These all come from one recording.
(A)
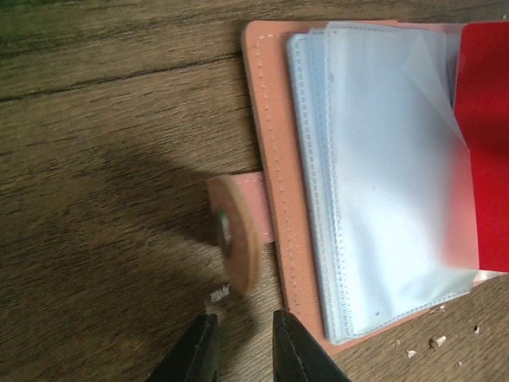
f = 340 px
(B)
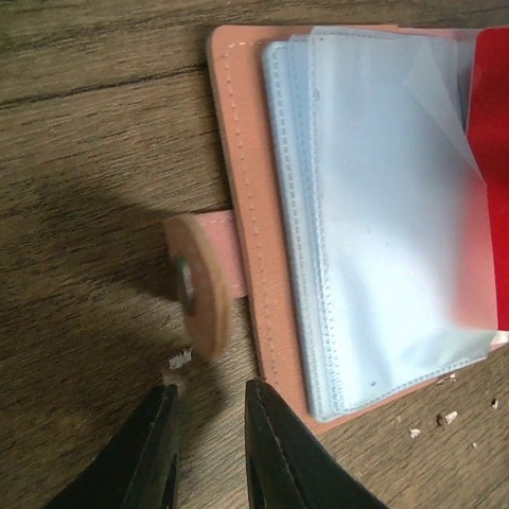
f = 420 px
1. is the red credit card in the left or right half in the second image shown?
Right
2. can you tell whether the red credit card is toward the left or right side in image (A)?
Right
